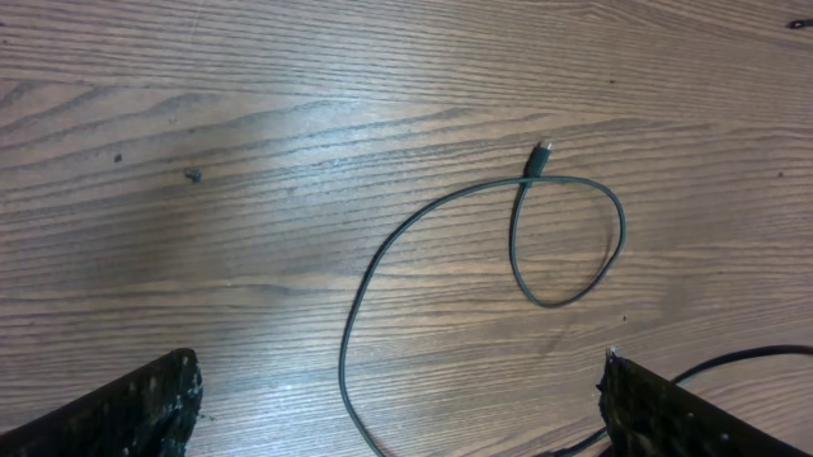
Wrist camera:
**Estimate how far the black plug at (540, 152) sits to the left or right of the gripper tips.**
right by 10.8 cm

**distance camera the black plug at (540, 152)**
33.5 cm

